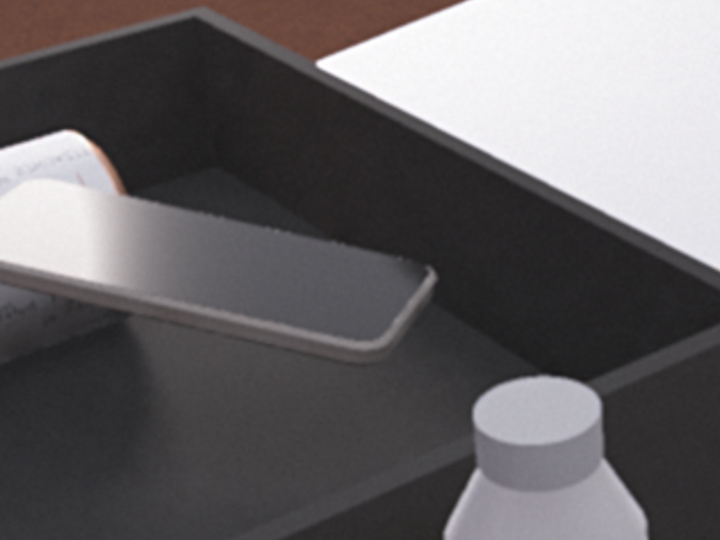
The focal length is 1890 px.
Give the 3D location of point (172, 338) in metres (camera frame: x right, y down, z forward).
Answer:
(-0.070, 0.026, 0.728)

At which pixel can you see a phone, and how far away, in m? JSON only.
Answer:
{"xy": [192, 270], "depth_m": 0.632}

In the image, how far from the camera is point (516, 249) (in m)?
0.664

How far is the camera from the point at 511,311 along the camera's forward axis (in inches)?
26.81

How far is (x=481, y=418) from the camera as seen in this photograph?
44.3cm

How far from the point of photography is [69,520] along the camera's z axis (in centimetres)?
62.5

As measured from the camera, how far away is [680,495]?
21.66 inches

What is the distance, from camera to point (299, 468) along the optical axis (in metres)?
0.637

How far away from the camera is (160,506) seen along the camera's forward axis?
24.65 inches

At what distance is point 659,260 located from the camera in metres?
0.589
